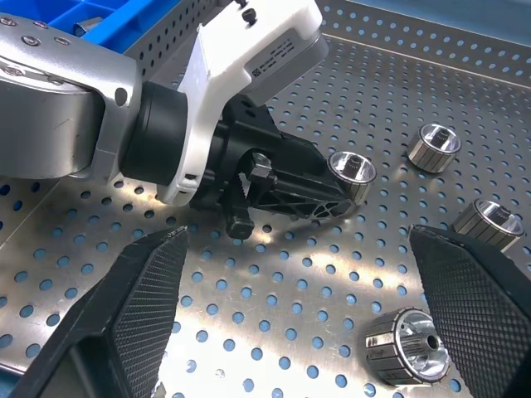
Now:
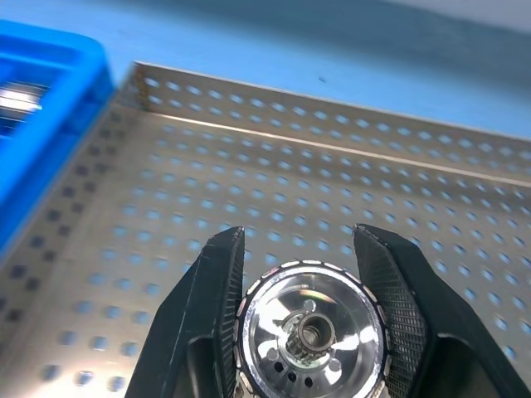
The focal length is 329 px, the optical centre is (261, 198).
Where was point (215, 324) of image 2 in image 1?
on the gripper
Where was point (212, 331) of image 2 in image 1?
on the gripper
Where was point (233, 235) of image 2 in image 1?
on the gripper
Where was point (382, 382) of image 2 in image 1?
on the gripper
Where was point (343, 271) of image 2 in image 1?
moved
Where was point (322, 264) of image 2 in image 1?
moved
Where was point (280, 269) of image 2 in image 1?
moved
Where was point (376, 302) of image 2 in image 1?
on the gripper
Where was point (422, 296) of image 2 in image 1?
on the gripper
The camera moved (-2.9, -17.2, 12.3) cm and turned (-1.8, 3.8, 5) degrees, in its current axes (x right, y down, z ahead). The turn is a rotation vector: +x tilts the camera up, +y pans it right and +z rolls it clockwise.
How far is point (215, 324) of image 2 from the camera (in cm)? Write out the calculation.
Same point in image 1: it moves with the camera, so can't triangulate
Depth by eye ~ 6.2 cm
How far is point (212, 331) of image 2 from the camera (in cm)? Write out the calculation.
Same point in image 1: it moves with the camera, so can't triangulate
Depth by eye ~ 6.1 cm
